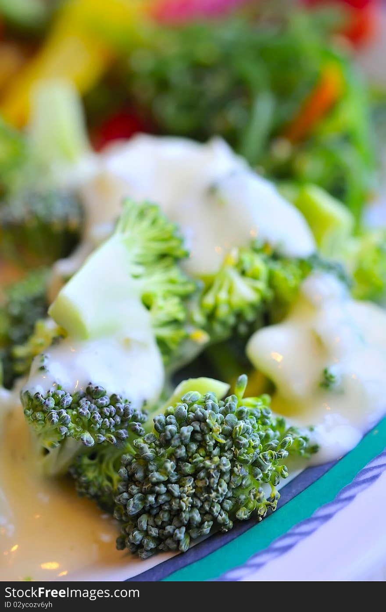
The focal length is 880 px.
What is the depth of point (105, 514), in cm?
15.0
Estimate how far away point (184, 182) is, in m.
0.181
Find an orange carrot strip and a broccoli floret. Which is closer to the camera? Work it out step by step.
Orange carrot strip: pixel (316, 103), depth ~ 22.2 cm
Broccoli floret: pixel (202, 469), depth ~ 13.7 cm
Comparison: 13.7 < 22.2
Answer: broccoli floret
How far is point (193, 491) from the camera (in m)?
0.137
